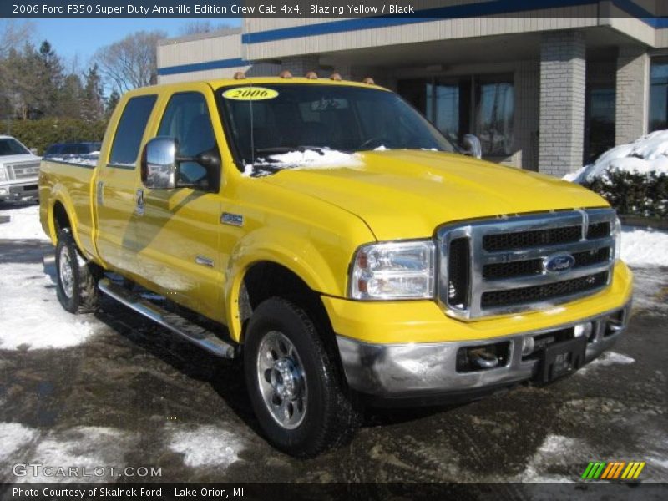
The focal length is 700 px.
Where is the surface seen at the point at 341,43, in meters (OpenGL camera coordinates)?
(0.18, 4.78, -16.14)

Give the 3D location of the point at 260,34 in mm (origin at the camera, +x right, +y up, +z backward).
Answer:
(-1861, 5499, -17781)

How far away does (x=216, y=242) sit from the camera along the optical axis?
4207 mm

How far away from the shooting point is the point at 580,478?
352cm

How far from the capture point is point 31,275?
9047mm

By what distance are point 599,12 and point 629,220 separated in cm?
440

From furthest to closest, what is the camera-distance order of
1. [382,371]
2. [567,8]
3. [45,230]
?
[567,8] → [45,230] → [382,371]

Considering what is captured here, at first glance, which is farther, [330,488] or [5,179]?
[5,179]

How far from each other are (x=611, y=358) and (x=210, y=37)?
66.3 ft

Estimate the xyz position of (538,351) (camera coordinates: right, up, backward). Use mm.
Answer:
(999, -492, -3416)

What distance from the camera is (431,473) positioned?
3.61 metres

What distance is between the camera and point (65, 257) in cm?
703

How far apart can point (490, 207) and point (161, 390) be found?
2709mm

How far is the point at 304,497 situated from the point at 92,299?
4.13 m

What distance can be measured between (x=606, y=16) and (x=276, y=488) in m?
11.9

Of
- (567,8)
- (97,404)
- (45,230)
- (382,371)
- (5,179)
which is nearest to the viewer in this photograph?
(382,371)

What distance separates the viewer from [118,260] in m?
5.65

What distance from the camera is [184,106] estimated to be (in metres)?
4.92

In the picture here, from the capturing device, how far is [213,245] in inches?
167

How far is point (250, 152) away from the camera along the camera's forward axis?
4293 mm

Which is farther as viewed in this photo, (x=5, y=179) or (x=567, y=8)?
(x=5, y=179)

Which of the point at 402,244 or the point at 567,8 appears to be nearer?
the point at 402,244

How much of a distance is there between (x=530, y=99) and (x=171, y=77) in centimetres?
1300
